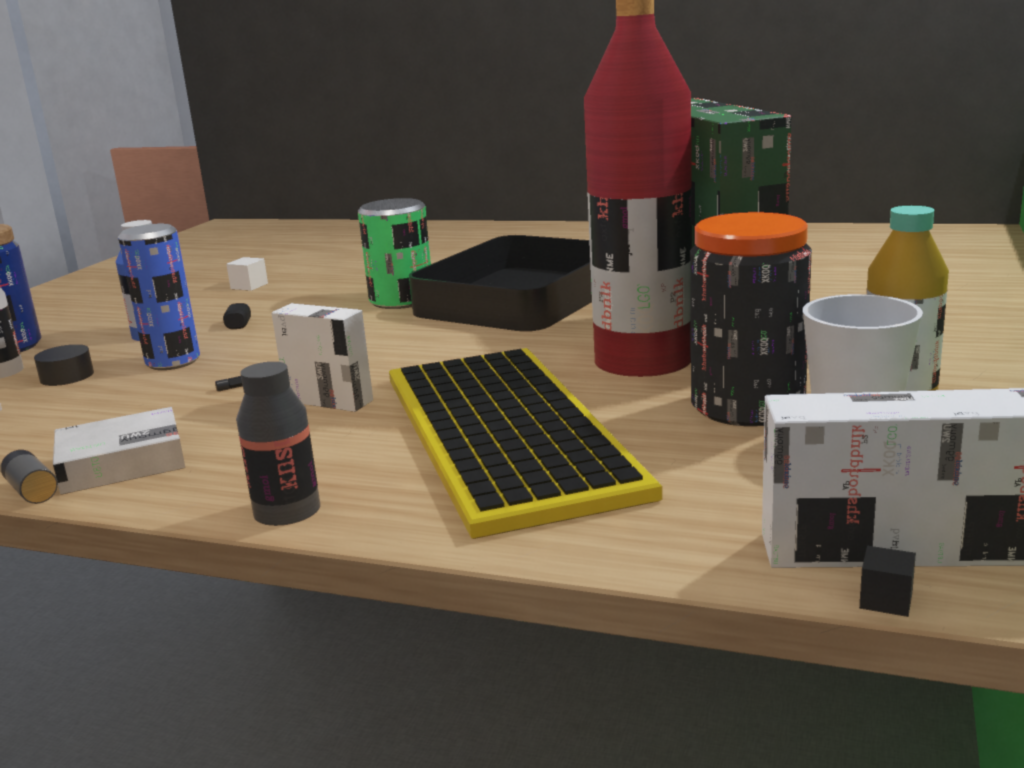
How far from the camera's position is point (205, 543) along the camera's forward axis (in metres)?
0.67

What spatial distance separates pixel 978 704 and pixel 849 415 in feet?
3.45

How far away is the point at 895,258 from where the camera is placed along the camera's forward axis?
75.1 centimetres

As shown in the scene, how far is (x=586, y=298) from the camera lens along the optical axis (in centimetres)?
109.2

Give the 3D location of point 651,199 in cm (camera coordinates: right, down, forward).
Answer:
(11.4, -15.0, 83.1)

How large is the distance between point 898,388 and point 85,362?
2.396 ft

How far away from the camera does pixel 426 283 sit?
3.515 ft

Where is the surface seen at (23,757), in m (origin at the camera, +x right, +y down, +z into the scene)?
(-0.714, 0.546, 1.492)

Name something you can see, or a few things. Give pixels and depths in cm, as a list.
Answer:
- box (116,450): 74.9 cm
- can (393,248): 110.2 cm

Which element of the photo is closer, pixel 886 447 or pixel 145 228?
pixel 886 447

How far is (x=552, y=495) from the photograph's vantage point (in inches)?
25.87

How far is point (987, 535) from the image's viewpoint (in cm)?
56.7

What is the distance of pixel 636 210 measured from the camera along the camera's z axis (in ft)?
2.74

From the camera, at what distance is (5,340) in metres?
0.99

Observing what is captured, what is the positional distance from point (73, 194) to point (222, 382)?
3.72 metres

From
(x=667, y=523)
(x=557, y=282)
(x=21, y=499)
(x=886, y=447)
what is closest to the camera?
(x=886, y=447)

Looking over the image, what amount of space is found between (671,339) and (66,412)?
53.5 centimetres

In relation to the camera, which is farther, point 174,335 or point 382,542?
point 174,335
